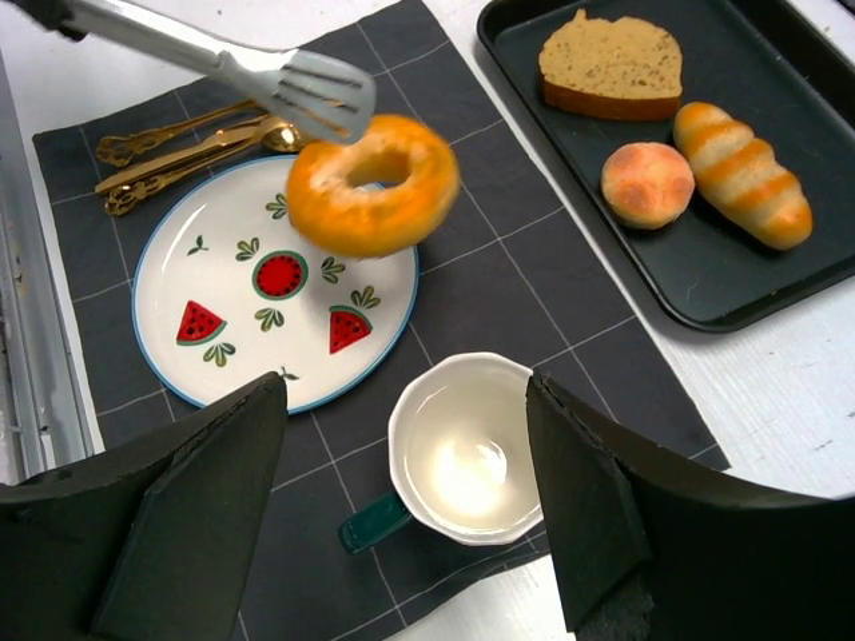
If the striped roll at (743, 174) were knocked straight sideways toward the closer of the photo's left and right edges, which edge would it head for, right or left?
Right.

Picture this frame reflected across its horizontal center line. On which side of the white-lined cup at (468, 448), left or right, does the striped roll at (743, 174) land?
Right.

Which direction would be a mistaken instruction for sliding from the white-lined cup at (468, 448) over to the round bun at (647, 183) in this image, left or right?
Left.

